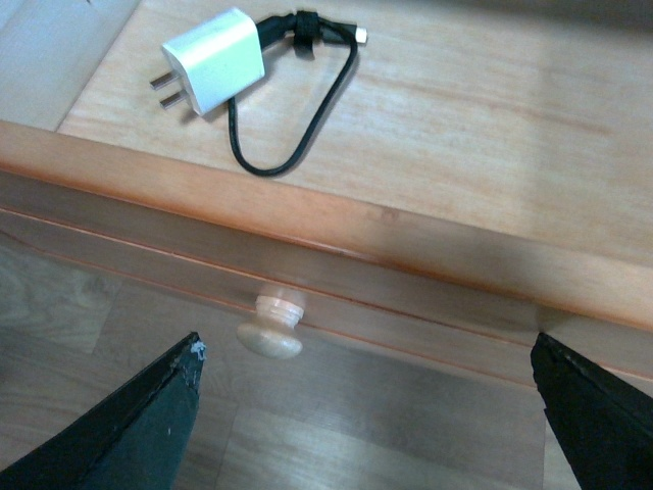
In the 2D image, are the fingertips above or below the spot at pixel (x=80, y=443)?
In the 2D image, the fingertips are above the spot at pixel (x=80, y=443).
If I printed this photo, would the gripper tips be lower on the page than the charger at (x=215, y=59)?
Yes.
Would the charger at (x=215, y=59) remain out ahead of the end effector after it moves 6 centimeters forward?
yes
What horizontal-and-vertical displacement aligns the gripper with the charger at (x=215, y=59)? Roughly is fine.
Jog 6 centimeters left and 5 centimeters up.
